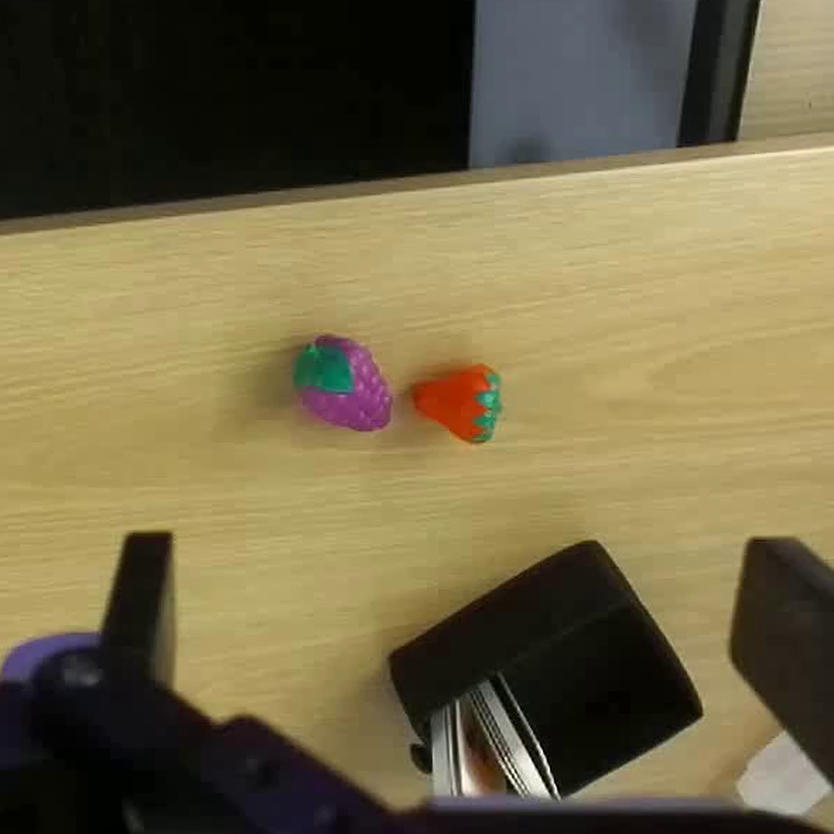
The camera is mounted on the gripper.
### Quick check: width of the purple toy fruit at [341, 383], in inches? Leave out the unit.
2.3

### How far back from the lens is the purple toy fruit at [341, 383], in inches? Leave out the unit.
22.4

